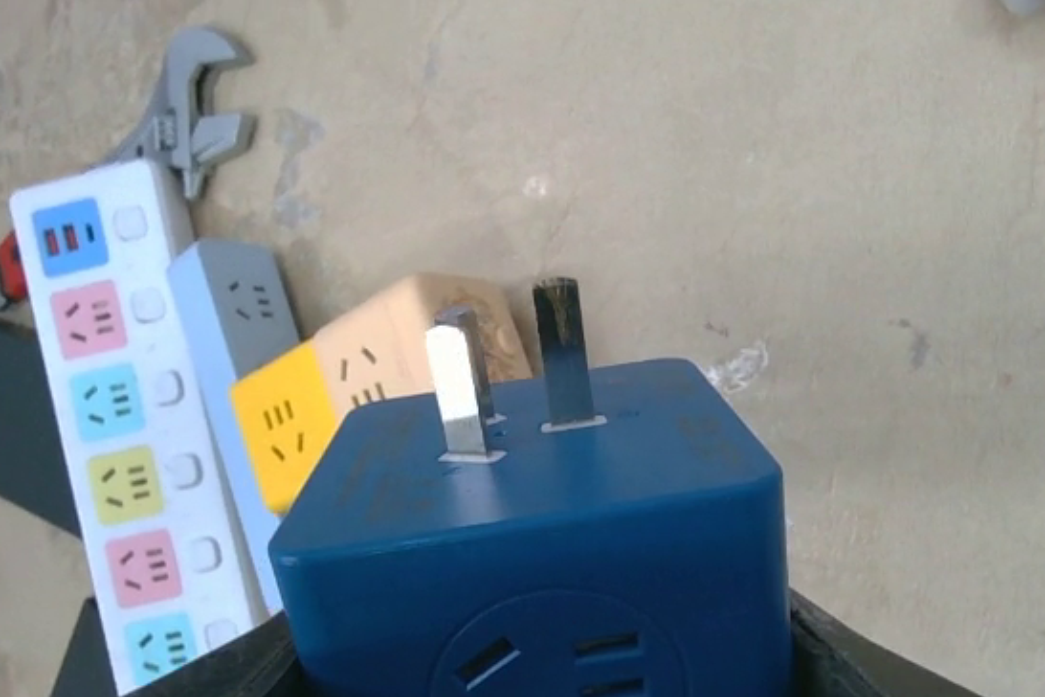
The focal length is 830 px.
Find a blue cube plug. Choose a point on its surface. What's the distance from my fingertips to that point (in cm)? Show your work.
Where the fingertips would meet: pixel (569, 599), depth ≈ 14.8 cm
Blue cube plug: pixel (527, 544), depth ≈ 9.1 cm
Ahead = object depth − fingertip depth = 9.1 − 14.8 = -5.7 cm
Right of the fingertips ≈ -0.4 cm
Down from the fingertips ≈ -1.6 cm
Straight-line distance = √(ahead² + right² + down²) = √((-5.7)² + (-0.4)² + (-1.6)²) = 5.9 cm
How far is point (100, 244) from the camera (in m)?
0.407
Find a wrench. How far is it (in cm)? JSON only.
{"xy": [190, 138], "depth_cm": 41.0}
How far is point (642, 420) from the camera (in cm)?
11.5
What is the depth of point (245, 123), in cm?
40.2
